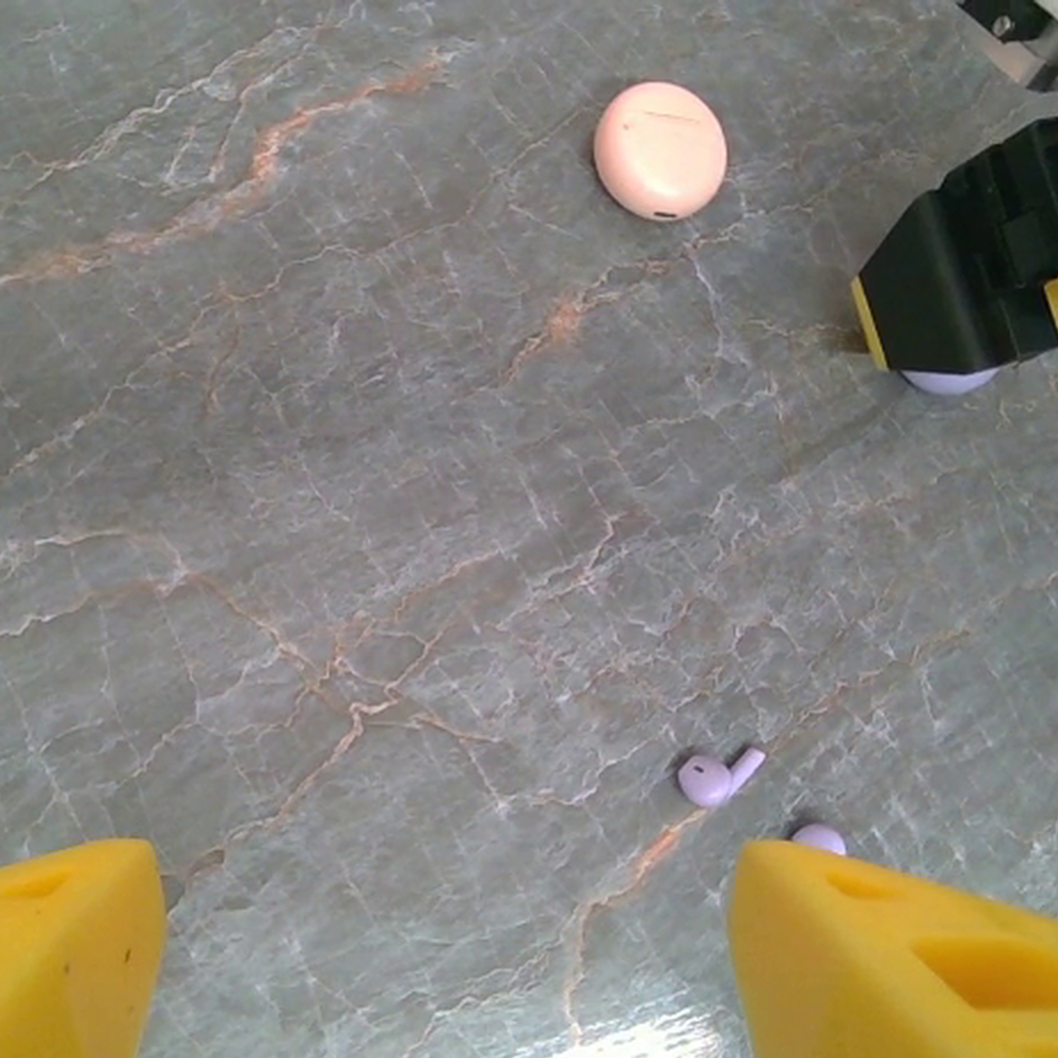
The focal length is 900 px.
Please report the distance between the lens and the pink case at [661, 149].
Estimated at 31.3 cm.
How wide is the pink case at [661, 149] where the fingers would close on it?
Probably around 5.0 cm.
